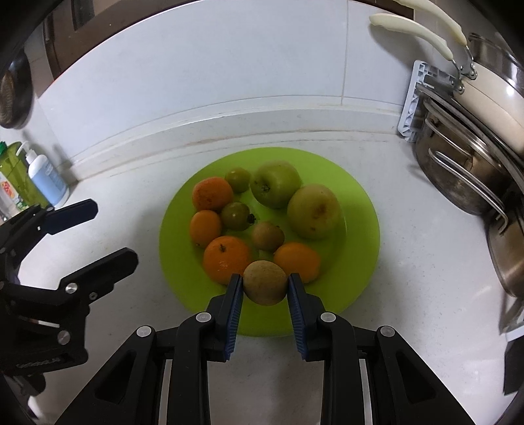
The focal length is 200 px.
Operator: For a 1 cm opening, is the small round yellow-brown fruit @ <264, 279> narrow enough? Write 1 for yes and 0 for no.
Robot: 0
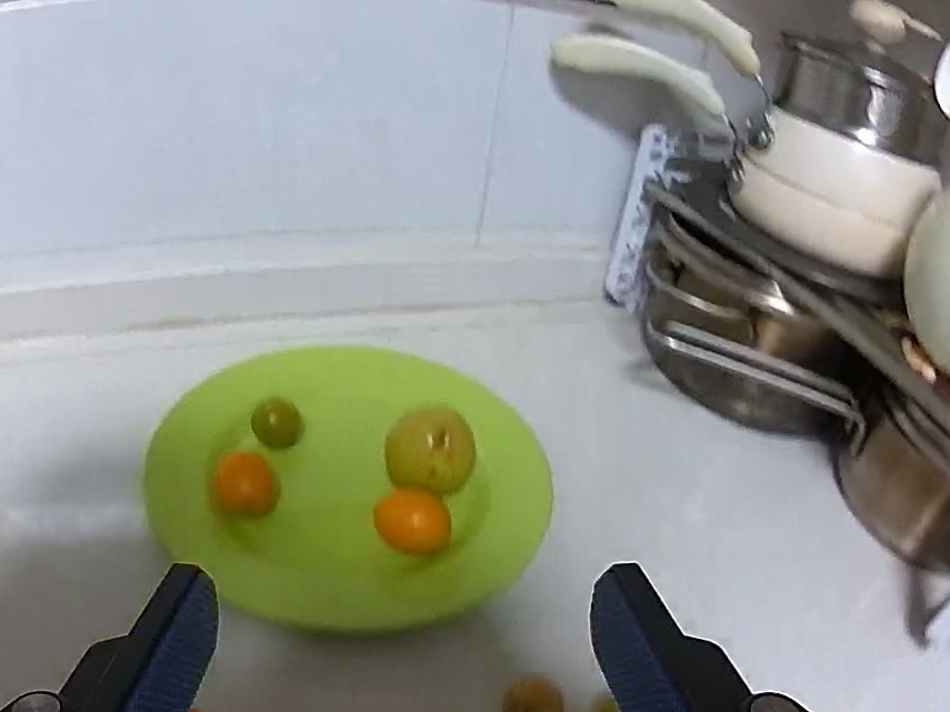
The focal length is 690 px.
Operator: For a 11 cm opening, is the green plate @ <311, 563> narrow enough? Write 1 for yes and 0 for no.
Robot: 0
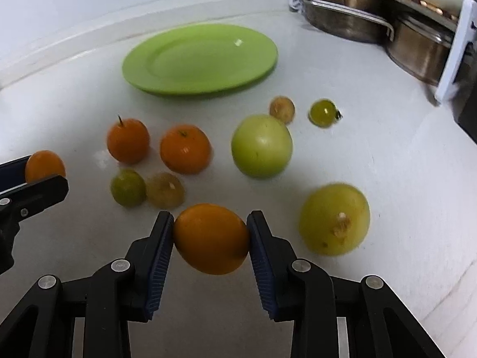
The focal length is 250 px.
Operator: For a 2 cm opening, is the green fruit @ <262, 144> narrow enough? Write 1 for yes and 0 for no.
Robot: 0
